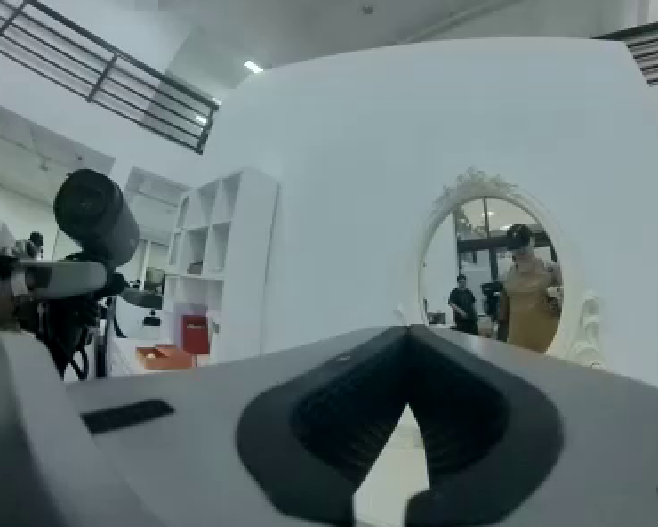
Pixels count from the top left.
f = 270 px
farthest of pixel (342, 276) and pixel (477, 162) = pixel (342, 276)
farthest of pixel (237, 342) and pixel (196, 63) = pixel (196, 63)
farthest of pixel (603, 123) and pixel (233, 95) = pixel (233, 95)
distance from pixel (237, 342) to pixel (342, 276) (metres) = 0.73
